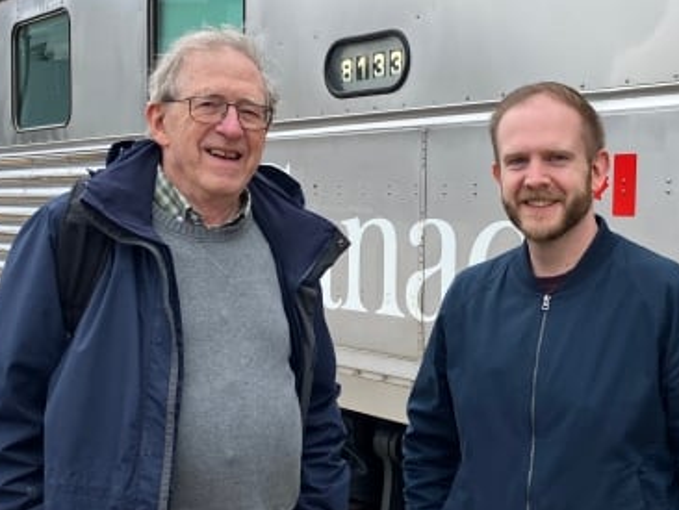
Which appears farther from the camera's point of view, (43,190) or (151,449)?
(43,190)

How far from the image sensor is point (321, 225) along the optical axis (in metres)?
2.11

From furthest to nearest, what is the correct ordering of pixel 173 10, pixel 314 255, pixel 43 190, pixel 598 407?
pixel 43 190 > pixel 173 10 > pixel 314 255 > pixel 598 407

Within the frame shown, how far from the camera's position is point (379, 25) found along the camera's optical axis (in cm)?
315

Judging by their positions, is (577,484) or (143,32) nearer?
(577,484)

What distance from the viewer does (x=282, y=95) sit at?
3.54 metres

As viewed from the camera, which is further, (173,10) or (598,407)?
(173,10)

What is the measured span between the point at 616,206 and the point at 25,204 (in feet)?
10.8

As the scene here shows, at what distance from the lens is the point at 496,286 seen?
6.16ft

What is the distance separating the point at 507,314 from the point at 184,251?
533mm

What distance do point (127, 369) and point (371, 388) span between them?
4.89ft

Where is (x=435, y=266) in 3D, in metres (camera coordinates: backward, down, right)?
(-2.97, 0.03, 0.24)

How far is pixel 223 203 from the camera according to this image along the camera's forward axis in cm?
196

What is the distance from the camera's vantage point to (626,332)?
170 cm

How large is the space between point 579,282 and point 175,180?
0.68 m

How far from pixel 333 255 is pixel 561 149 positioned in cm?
54

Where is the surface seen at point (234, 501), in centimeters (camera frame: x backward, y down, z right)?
(-187, 40, -17)

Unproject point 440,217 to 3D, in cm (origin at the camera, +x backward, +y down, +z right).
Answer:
(-296, -9, 26)

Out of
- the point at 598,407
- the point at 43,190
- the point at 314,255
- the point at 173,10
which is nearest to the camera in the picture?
the point at 598,407

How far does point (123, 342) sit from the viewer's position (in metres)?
1.78

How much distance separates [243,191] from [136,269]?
287 millimetres

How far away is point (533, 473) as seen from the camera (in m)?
1.75

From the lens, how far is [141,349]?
179cm
